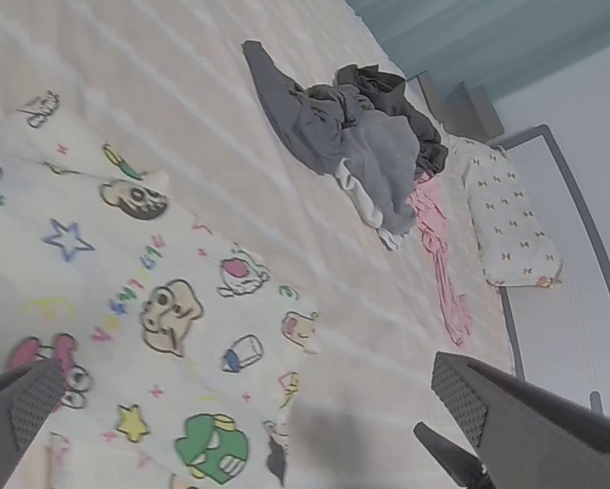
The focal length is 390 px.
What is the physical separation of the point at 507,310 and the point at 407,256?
3.358ft

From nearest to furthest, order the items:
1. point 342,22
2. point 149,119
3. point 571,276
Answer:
point 149,119 < point 342,22 < point 571,276

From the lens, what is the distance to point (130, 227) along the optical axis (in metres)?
0.223

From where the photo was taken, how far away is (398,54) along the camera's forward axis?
1686 mm

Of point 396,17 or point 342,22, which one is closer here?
point 342,22

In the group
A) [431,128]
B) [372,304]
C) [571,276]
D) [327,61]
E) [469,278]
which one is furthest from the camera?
[571,276]

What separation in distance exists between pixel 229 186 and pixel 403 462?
440 mm

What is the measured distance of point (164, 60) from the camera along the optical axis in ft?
1.167

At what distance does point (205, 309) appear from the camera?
0.260 metres

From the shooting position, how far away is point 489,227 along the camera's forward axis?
1.405m

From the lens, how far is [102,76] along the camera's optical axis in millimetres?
284

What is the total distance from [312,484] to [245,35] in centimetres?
55.9

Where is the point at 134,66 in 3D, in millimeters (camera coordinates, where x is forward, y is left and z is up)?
(317, 159, 163)

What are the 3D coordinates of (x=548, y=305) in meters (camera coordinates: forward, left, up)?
(1.433, -0.942, -0.261)

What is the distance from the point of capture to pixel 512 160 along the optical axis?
1753 millimetres

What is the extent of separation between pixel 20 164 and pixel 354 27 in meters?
1.138

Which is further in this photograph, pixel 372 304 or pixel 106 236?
pixel 372 304

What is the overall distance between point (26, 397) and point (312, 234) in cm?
42.5

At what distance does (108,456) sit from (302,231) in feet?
1.066

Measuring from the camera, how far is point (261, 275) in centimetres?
31.4

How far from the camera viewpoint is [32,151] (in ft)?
0.641

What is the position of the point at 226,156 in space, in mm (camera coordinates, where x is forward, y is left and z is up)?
(396, 81, 91)

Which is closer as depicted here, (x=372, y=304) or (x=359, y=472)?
(x=359, y=472)
